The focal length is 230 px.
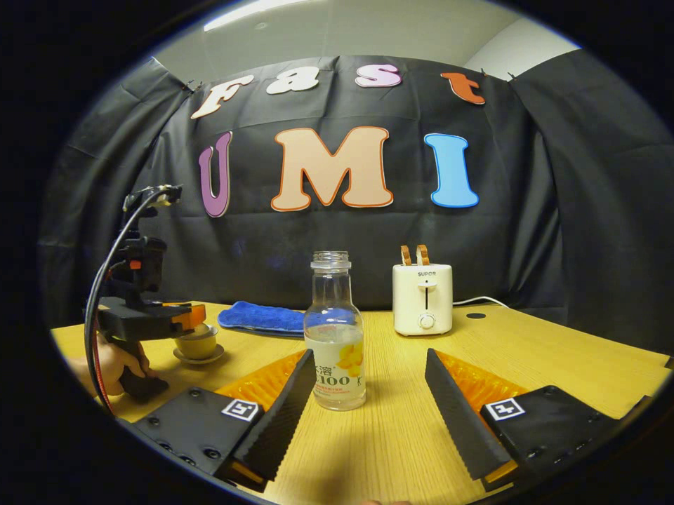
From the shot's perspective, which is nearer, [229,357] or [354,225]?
[229,357]

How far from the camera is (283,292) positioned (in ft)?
2.574

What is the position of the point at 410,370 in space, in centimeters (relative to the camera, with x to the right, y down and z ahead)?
(12.0, 23.5, 32.1)

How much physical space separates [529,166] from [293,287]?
1118 mm

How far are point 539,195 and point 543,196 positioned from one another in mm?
18

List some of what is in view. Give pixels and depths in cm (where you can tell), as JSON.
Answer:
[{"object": "toaster", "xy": [423, 299], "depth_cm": 47.4}, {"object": "light wooden desk", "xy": [555, 358]}, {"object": "bright strip light", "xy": [246, 12]}]

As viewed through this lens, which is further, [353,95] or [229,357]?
[353,95]

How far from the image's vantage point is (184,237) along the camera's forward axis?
841 mm

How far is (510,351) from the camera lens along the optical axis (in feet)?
0.989

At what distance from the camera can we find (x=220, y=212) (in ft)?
2.591

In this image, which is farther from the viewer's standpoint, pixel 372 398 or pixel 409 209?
pixel 409 209

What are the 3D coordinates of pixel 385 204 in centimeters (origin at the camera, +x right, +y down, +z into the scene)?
(16.2, -18.7, 72.8)

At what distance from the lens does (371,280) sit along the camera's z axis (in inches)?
29.31

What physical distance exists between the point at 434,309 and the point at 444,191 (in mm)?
485

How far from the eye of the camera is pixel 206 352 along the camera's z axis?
1.050ft

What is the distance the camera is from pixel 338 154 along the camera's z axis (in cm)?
74.4

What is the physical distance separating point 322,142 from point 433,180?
44.7 centimetres

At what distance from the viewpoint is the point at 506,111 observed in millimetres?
625
